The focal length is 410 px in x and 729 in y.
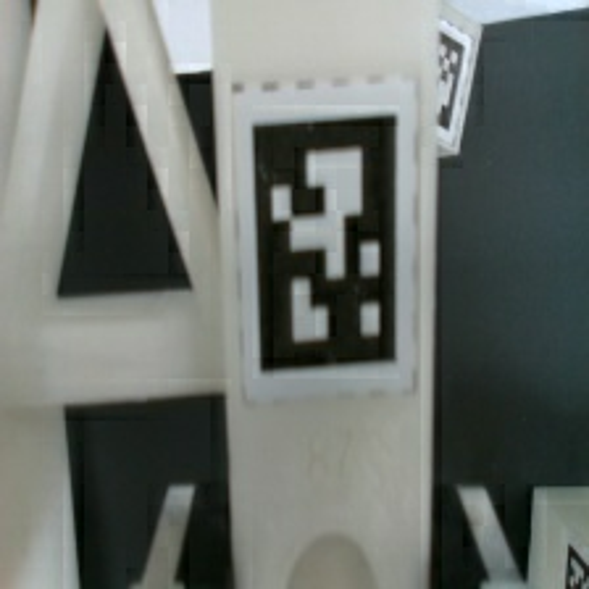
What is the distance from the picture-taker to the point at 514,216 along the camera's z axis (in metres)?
0.207

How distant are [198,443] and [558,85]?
0.202 meters

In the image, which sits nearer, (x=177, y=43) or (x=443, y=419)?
(x=177, y=43)

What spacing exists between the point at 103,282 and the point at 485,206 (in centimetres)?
18.4

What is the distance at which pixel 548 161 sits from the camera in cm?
20.6

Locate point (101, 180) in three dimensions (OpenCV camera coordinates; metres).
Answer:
(-0.090, -0.028, 0.190)

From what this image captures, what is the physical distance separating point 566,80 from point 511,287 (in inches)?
2.46

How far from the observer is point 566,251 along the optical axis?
0.210 m

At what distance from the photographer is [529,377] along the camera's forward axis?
0.214m

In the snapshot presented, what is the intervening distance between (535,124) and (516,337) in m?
0.060

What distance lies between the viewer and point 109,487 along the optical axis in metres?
0.201

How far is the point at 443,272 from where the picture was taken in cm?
20.6

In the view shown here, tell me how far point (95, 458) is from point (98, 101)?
0.309 ft

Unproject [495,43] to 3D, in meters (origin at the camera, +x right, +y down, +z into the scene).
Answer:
(0.094, -0.066, 0.199)

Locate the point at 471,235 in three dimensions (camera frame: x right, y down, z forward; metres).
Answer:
(0.086, -0.015, 0.206)

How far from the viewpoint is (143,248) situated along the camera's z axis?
194 mm

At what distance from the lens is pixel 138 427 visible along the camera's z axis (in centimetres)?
20.0

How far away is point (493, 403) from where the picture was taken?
0.213m

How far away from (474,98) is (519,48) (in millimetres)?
25
